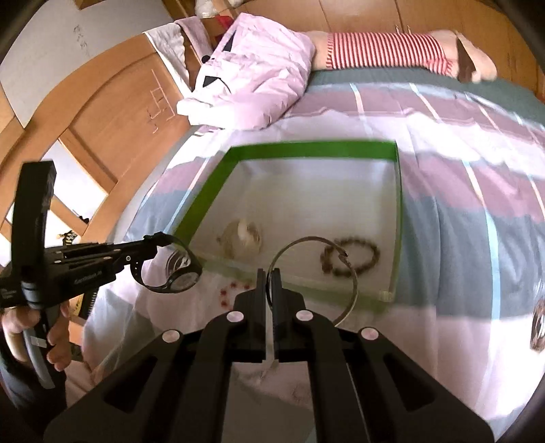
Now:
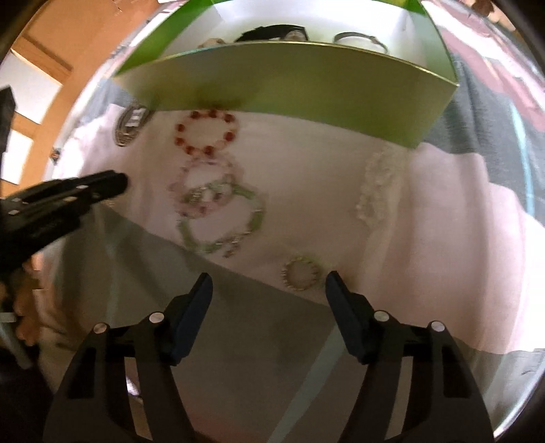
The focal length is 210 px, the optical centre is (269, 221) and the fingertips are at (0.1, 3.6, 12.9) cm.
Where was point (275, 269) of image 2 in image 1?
[286, 389]
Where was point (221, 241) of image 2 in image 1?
[254, 373]
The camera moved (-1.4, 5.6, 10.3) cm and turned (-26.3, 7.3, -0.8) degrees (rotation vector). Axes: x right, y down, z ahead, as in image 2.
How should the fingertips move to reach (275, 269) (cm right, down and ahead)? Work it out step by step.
Match in image 1: (286, 389)
Lens distortion: too large to triangulate
Estimated depth ≈ 13.0 cm
Right of the camera = (x − centre x) × depth ÷ focal length = (275 − 269) × 13.0 ÷ 210 = 0.4 cm
Down from the camera = (y − centre y) × depth ÷ focal length = (269 − 221) × 13.0 ÷ 210 = 3.0 cm
From the fingertips = (right, down, depth) − fingertips = (0.4, 3.0, 13.0) − (0.1, 3.6, 12.9) = (0.3, -0.6, 0.1) cm
Between the fingers? yes
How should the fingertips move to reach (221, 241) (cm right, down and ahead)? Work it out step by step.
Match in image 1: (254, 373)
Lens distortion: too large to triangulate
Estimated depth ≈ 14.2 cm
Right of the camera ≈ -3.4 cm
Down from the camera ≈ 1.4 cm
From the fingertips = (right, down, depth) − fingertips = (-3.4, 1.4, 14.2) − (0.1, 3.6, 12.9) = (-3.5, -2.2, 1.3) cm
Between the fingers? no
